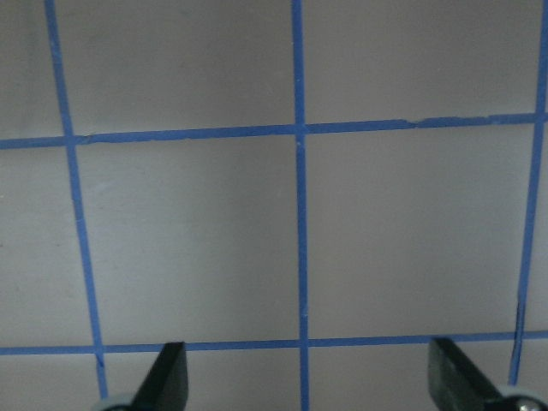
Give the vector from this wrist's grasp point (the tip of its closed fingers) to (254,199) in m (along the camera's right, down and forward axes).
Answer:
(-0.034, -0.065, 0.263)

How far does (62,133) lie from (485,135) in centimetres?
43.2

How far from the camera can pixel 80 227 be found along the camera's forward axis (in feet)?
1.423

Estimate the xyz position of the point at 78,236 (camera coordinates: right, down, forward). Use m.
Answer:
(-0.216, 0.034, 0.436)

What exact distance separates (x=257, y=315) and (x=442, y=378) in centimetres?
33.6

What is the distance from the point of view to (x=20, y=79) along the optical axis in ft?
1.310

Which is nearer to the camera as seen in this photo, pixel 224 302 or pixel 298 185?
pixel 298 185

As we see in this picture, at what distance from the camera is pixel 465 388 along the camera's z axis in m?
0.117

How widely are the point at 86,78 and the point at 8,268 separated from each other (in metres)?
0.232

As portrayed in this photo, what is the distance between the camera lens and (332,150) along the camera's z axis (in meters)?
0.410

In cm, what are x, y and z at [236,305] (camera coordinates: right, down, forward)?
(-4.4, 11.3, 45.0)

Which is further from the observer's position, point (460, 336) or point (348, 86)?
point (460, 336)

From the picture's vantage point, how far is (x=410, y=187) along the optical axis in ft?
1.367

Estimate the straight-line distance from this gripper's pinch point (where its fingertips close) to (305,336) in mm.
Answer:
312

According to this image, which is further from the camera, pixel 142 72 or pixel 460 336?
pixel 460 336

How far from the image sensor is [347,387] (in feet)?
1.546

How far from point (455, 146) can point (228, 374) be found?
359mm

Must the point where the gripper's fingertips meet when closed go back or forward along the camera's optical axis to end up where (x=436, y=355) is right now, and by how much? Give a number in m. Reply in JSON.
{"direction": "back", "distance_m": 0.022}

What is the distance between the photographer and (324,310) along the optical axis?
0.450 meters

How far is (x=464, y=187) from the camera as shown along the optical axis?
16.36 inches

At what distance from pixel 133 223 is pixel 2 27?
9.05 inches

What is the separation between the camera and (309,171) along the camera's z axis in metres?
0.415

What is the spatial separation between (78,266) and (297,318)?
0.252 meters

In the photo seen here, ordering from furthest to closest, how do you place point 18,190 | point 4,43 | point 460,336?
point 460,336
point 18,190
point 4,43

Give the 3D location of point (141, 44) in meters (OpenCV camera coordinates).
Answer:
(-0.131, -0.158, 0.390)

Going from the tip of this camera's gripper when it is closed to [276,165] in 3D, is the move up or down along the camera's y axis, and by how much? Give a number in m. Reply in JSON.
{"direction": "up", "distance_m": 0.099}

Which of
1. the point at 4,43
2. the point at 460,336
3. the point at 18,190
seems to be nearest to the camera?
the point at 4,43
